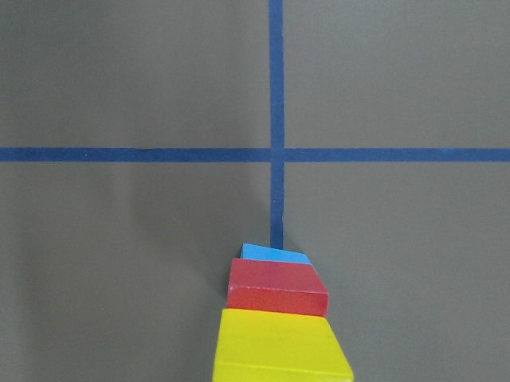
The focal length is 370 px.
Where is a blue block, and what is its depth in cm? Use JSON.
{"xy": [250, 252], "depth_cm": 25.9}
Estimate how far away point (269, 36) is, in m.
0.259
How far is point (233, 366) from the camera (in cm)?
14.2
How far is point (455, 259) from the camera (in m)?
0.280
